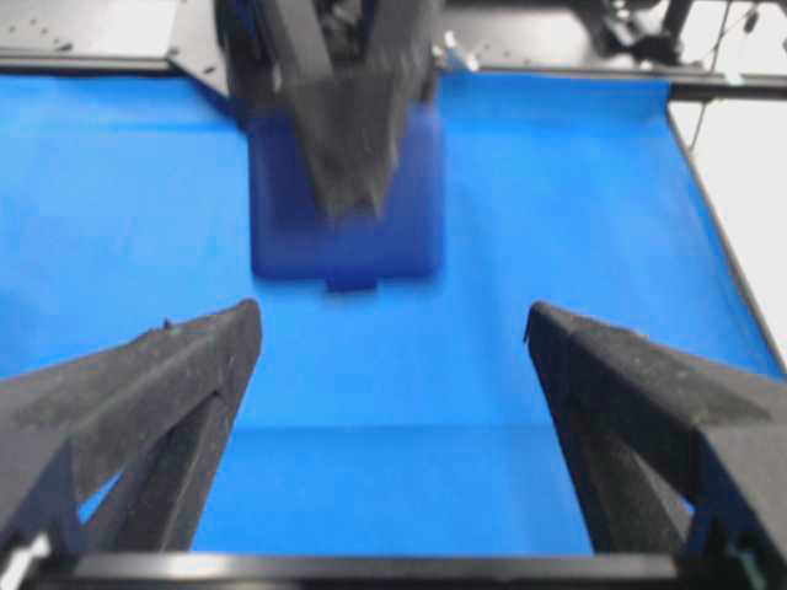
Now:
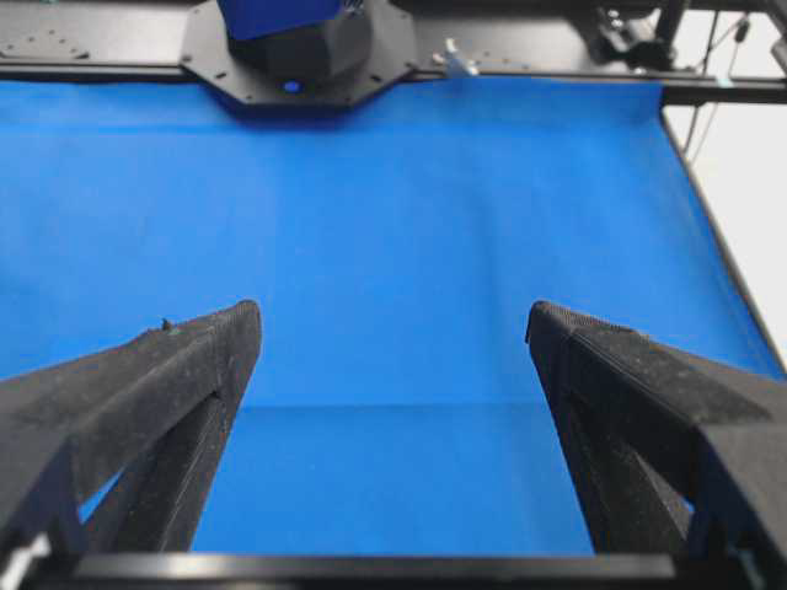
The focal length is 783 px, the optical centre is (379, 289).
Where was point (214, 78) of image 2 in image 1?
[202, 72]
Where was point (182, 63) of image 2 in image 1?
[169, 56]
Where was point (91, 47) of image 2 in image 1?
[74, 38]
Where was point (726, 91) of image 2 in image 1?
[734, 88]
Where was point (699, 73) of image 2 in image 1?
[707, 69]
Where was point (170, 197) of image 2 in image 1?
[155, 200]
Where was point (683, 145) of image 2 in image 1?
[689, 144]
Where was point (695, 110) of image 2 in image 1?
[702, 106]
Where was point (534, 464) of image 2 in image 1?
[534, 488]
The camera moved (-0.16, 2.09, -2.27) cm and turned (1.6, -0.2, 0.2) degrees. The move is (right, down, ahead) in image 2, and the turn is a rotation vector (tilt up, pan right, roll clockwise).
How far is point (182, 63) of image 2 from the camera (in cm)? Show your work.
In image 1: (169, 56)
Lens distortion: small
With the camera's turn undone = (169, 56) rotated by (-1.6, 0.2, -0.2) degrees = (173, 81)
Disparity in y = 81 - 63 = 18 px
Pixels from centre = 81 - 289 = -208 px
Depth = (focal length · move down - pixels from centre · move ahead) / disparity = (783 · 2.09 - (-208) · (-2.27)) / 18 = (1636.47 - 472.16) / 18 = 1164.31 / 18 = 64.7 cm
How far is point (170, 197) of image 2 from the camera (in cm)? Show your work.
In image 1: (155, 200)
Lens distortion: small
With the camera's turn undone = (155, 200) rotated by (-1.6, 0.2, -0.2) degrees = (158, 223)
Disparity in y = 223 - 197 = 26 px
Pixels from centre = 223 - 289 = -66 px
Depth = (focal length · move down - pixels from centre · move ahead) / disparity = (783 · 2.09 - (-66) · (-2.27)) / 26 = (1636.47 - 149.82) / 26 = 1486.65 / 26 = 57.2 cm
